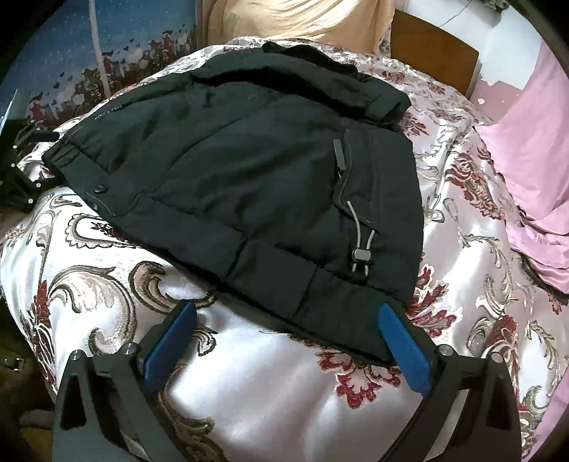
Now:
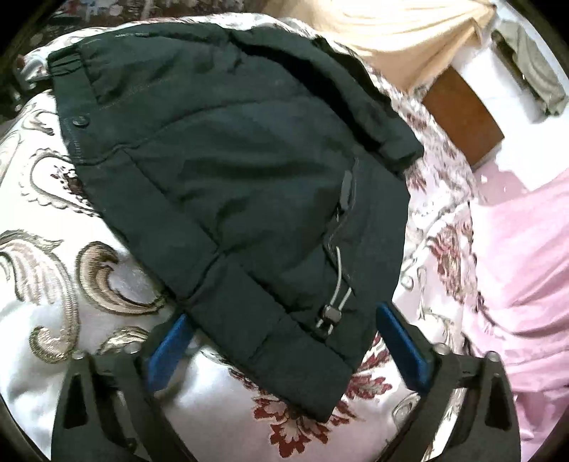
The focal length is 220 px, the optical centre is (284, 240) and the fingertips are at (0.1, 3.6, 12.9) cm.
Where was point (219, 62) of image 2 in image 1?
[193, 102]
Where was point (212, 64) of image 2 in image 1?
[188, 106]
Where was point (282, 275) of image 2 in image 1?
[304, 236]
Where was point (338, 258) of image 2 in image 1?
[351, 209]
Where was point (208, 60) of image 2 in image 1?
[184, 104]
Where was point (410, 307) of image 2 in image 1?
[448, 238]
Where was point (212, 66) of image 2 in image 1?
[189, 108]
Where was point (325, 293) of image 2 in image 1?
[347, 239]
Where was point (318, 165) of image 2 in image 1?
[306, 144]
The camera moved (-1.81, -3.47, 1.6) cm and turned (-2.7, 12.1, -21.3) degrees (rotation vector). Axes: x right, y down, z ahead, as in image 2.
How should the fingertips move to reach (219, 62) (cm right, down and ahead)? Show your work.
Same point in image 1: (193, 102)
Lens distortion: too large to triangulate
Depth by eye ≈ 17.3 cm
Right of the camera ≈ -7.1 cm
Down from the camera ≈ -19.4 cm
Offset = (right, down, depth) - fingertips = (-7.1, -19.4, 17.3) - (0.1, 3.6, 12.9) = (-7.2, -23.0, 4.4) cm
Between the fingers? no
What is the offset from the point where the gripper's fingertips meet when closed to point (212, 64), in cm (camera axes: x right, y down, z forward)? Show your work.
Same point in image 1: (188, 106)
Lens distortion: too large to triangulate
Depth by eye ≈ 17.0 cm
Right of the camera ≈ -7.8 cm
Down from the camera ≈ -19.0 cm
Offset = (right, down, depth) - fingertips = (-7.8, -19.0, 17.0) - (0.1, 3.6, 12.9) = (-7.9, -22.6, 4.1) cm
Between the fingers? no
